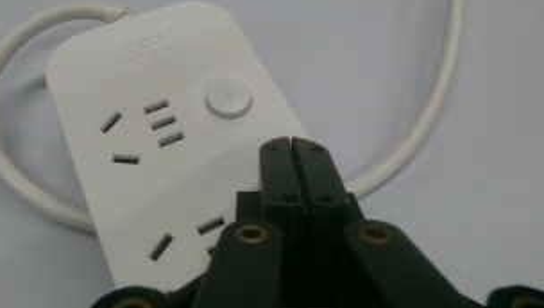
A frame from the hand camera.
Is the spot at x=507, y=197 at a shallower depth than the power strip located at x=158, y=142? Nope
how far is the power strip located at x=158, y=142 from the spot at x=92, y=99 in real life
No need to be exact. 1 in
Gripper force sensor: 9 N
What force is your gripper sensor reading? My gripper force sensor reads 9 N.
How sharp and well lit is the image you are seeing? The image is a little soft and dimly lit, but the main objects are still clear.
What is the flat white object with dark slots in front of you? It is a power strip with socket openings.
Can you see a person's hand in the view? No, there isn't one.
